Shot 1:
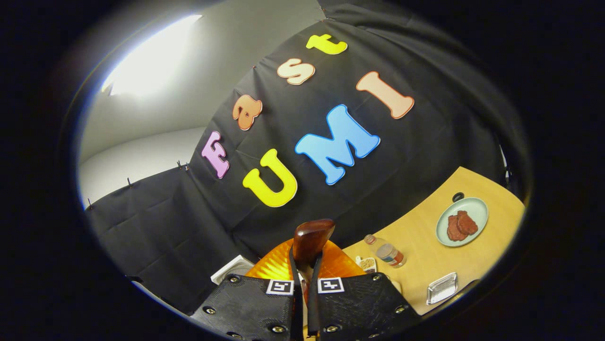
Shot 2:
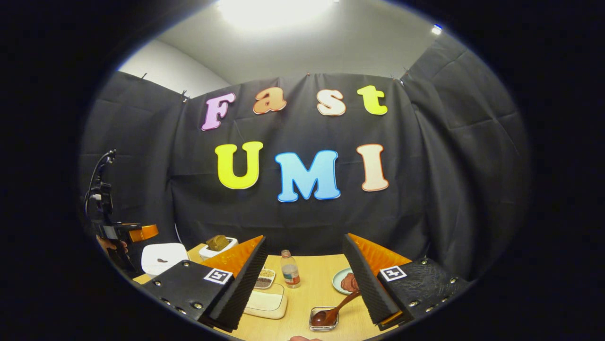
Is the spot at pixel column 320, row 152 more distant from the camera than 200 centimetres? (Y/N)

N

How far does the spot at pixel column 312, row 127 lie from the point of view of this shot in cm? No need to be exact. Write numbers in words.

Ninety-three centimetres

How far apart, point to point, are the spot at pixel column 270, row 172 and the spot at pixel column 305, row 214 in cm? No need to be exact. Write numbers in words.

Thirty-four centimetres

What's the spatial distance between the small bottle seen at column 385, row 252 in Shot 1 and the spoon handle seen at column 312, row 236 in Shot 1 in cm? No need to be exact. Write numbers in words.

Forty-two centimetres

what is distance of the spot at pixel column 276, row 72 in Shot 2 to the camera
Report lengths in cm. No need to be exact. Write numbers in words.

One hundred eighty-eight centimetres

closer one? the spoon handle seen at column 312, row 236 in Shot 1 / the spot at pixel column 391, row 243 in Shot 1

The spoon handle seen at column 312, row 236 in Shot 1

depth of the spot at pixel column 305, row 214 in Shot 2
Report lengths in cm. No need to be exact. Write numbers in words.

Eighty-six centimetres

